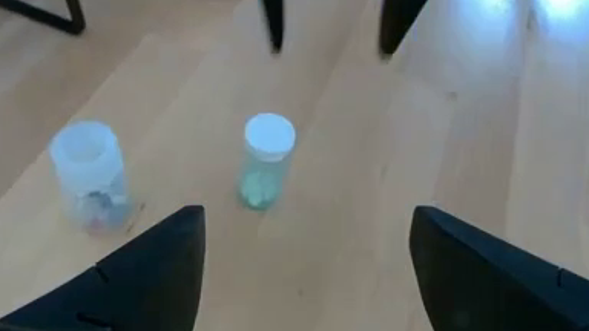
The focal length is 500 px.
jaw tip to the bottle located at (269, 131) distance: 5.9 inches
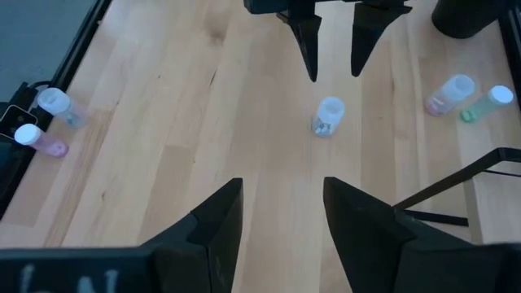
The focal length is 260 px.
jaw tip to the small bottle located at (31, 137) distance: 14.4 inches
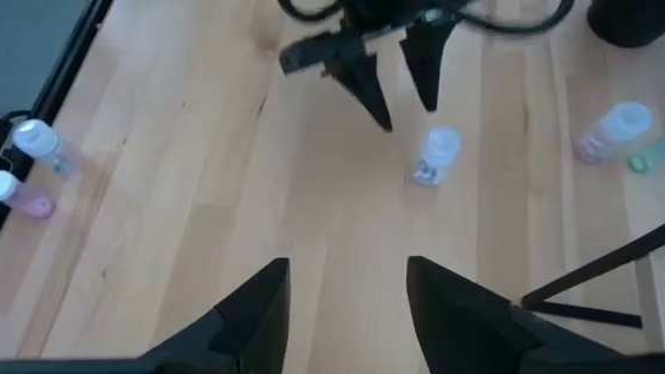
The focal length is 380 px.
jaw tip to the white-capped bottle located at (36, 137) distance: 14.7 inches
